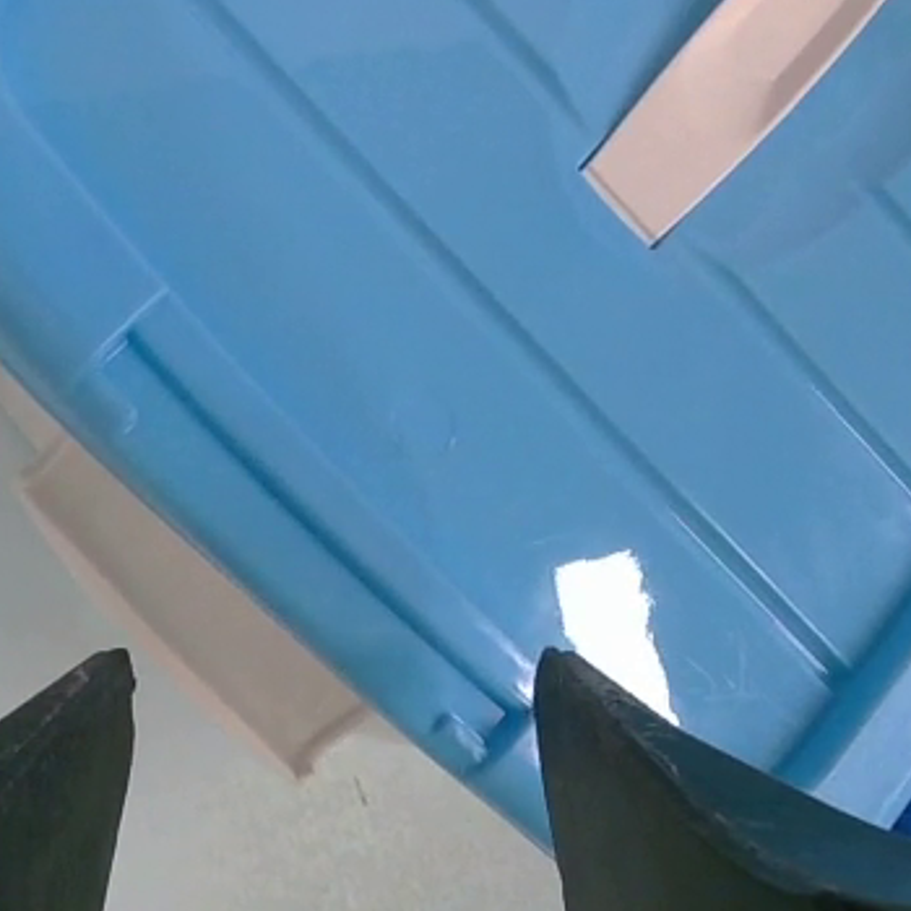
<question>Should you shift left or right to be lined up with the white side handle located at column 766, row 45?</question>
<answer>Looks like right.</answer>
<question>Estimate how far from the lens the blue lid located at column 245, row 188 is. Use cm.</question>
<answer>Depth: 17.1 centimetres.</answer>
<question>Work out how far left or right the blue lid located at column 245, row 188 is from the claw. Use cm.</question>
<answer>Best guess: 1.5 centimetres left.</answer>
